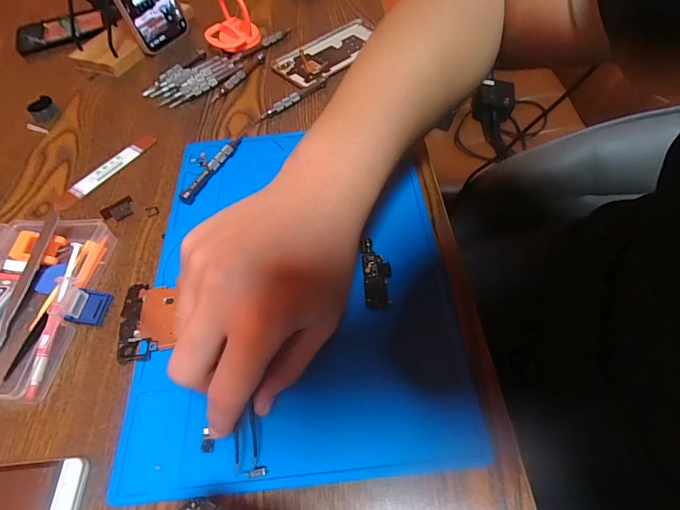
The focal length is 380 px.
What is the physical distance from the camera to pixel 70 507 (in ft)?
0.74

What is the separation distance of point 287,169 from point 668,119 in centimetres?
61.1

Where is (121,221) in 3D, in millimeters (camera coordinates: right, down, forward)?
(-202, -31, 358)

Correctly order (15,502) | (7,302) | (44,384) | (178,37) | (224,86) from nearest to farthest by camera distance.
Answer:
(15,502) → (44,384) → (7,302) → (224,86) → (178,37)

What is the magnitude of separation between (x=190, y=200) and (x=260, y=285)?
21.8 centimetres

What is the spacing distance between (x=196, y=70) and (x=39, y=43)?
26.5cm

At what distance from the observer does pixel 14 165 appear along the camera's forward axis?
1.377ft

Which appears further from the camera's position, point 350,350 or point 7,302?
point 7,302

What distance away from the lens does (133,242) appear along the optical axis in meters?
0.34

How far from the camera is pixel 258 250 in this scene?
0.19m

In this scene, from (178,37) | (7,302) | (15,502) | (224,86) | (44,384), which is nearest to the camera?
(15,502)

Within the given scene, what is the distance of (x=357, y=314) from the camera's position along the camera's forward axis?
0.938 feet

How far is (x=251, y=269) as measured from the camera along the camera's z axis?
181mm

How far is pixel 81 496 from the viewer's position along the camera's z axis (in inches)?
9.07

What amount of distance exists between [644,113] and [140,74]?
2.327ft

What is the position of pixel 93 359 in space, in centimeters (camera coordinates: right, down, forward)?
(-18.0, 7.6, 28.2)

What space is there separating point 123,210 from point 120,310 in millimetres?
111

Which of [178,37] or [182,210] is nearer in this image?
[182,210]

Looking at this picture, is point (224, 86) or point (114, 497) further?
point (224, 86)

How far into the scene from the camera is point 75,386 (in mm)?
272

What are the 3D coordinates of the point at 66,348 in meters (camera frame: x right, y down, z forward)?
(-0.202, 0.069, 0.286)

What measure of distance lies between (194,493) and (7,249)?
266mm

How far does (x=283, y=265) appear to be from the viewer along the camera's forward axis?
0.610 ft
